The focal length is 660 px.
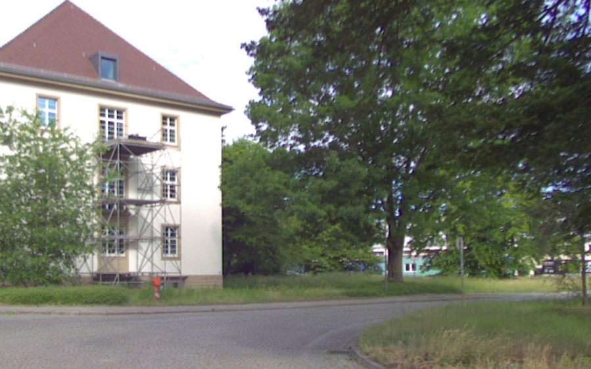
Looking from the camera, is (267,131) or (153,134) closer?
(267,131)

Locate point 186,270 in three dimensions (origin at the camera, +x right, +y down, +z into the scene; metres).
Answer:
(-6.99, 5.31, 41.55)

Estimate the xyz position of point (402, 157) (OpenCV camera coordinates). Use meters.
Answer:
(6.32, -1.50, 42.26)

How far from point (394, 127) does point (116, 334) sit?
24180 mm

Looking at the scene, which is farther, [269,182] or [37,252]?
[269,182]

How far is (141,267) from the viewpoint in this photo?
129 ft

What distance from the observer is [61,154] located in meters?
29.8

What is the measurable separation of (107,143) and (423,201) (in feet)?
56.6

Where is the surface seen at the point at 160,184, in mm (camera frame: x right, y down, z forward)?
(-8450, -41, 40858)

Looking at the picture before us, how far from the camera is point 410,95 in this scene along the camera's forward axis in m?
8.72

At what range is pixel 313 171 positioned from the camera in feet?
122

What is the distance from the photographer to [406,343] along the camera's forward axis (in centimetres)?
1253

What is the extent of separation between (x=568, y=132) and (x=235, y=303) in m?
20.9

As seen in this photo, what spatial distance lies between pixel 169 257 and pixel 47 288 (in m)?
15.1

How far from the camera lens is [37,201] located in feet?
97.6

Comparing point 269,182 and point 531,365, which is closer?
point 531,365

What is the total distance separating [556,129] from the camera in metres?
7.95

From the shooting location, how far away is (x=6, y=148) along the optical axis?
3385cm

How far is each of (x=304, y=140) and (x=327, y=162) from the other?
2464mm

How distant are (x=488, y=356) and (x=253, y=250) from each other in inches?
1921

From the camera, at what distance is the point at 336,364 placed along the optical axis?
10.6 meters

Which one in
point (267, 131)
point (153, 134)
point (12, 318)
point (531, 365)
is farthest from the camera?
point (153, 134)

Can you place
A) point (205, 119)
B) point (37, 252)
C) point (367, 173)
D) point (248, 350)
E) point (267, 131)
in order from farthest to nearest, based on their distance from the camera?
point (205, 119) → point (267, 131) → point (367, 173) → point (37, 252) → point (248, 350)
